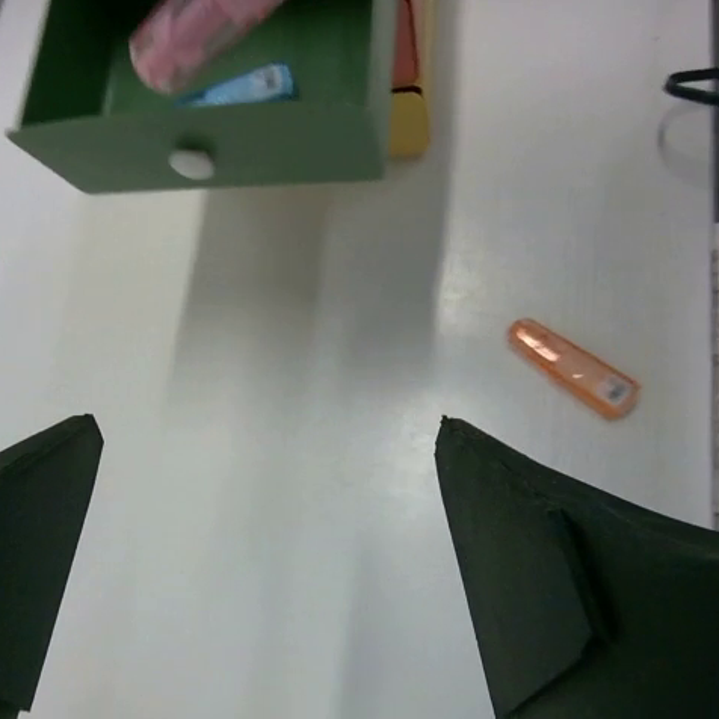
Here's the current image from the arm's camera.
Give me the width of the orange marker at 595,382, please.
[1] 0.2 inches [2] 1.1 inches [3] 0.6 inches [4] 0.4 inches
[2] 1.1 inches
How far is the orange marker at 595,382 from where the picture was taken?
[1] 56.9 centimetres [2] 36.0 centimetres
[2] 36.0 centimetres
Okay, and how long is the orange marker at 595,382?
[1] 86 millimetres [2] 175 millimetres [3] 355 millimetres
[1] 86 millimetres
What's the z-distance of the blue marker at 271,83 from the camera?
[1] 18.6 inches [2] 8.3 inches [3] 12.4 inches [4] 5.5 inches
[3] 12.4 inches
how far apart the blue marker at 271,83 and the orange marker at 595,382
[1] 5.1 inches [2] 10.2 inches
[2] 10.2 inches
